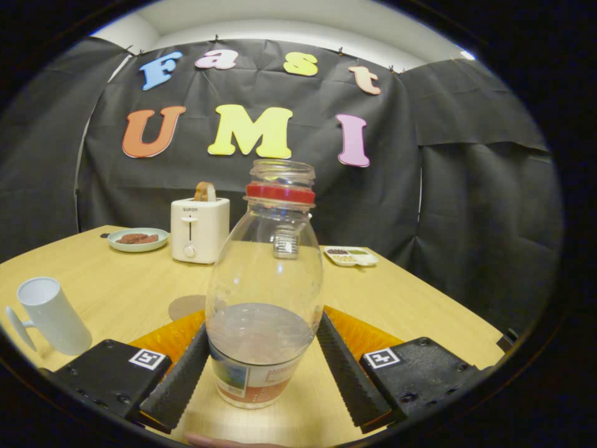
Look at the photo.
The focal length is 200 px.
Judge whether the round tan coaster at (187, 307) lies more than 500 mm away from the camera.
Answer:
no
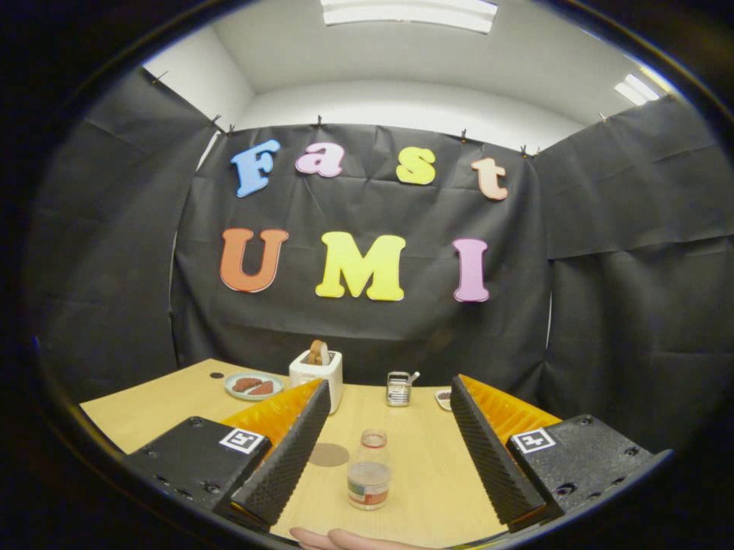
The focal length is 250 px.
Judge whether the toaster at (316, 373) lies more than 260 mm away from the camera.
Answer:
yes
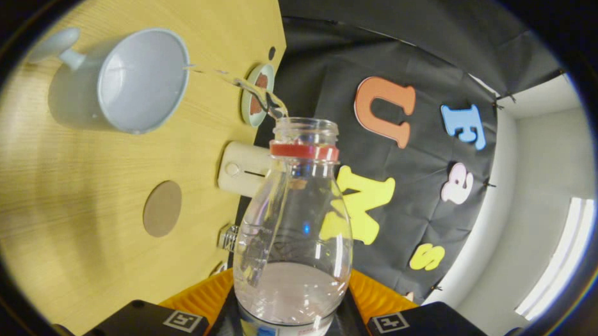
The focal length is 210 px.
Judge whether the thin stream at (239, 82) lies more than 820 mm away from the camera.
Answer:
no
